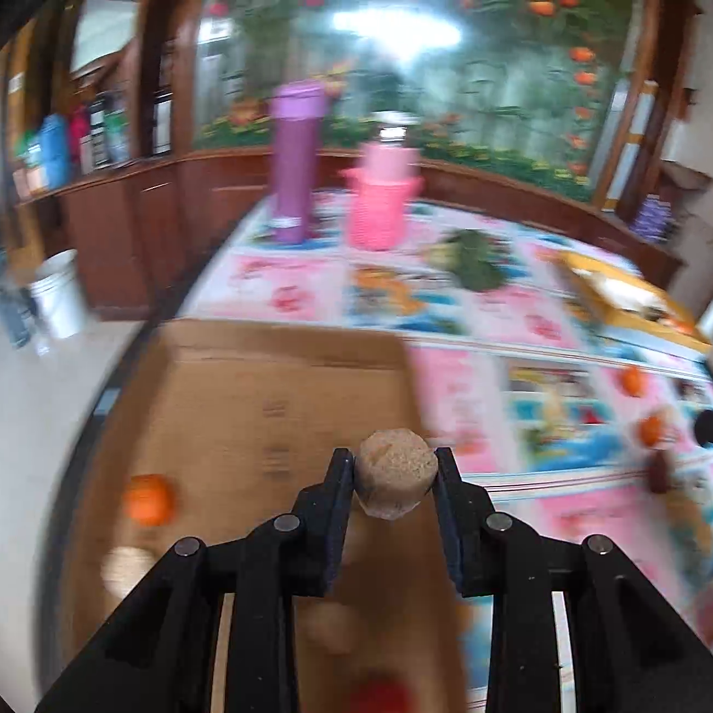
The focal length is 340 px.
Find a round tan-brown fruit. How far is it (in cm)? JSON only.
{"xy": [396, 478], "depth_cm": 10.3}
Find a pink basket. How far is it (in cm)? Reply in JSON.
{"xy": [381, 205], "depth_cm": 38.7}
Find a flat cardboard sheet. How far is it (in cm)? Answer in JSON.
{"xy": [262, 394], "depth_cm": 24.3}
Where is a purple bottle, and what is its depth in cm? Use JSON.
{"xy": [294, 165], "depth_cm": 34.6}
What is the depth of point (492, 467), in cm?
23.6
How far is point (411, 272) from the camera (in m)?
0.412
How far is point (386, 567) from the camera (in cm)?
17.2
